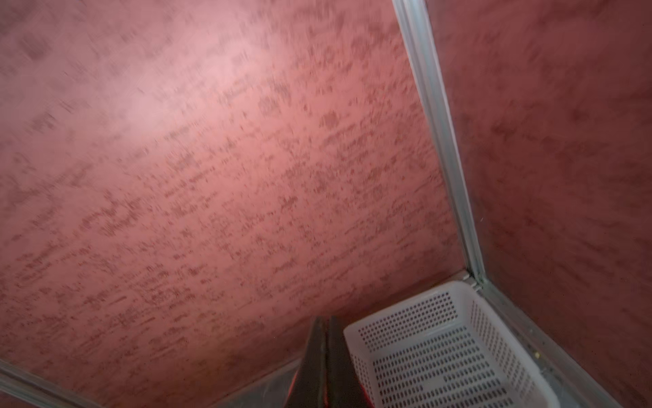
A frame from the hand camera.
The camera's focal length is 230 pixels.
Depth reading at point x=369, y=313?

It's 28.3 inches away.

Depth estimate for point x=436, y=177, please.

Roughly 22.0 inches from the viewpoint.

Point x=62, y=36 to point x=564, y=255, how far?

The distance is about 33.1 inches.

